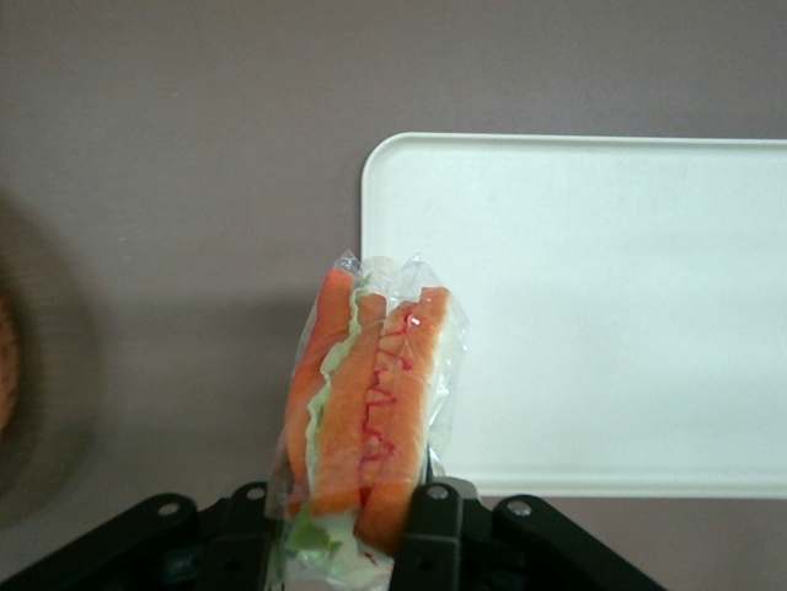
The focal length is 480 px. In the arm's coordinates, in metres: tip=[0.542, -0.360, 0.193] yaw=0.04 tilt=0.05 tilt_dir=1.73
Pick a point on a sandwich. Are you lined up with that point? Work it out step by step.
Sandwich: at (364, 420)
Going straight down, the gripper lands at: (361, 454)
Offset right in the picture: about 0.004 m
Offset up in the picture: about 0.026 m
Picture right, in the arm's axes = (cos(yaw), sin(yaw)) = (cos(0.04), sin(0.04)) = (0.999, 0.040)
Picture up, in the arm's axes = (-sin(yaw), cos(yaw)) = (-0.040, 0.999)
Move = offset right * picture right + offset up * picture up = 0.004 * (0.999, 0.040) + 0.026 * (-0.040, 0.999) = (0.003, 0.026) m
New position = tip + move = (0.542, -0.360) + (0.003, 0.026) = (0.545, -0.334) m
Distance to move = sqrt(0.003^2 + 0.026^2) = 0.026 m
Lined up (within 0.02 m)? 0.026 >= 0.02, so no
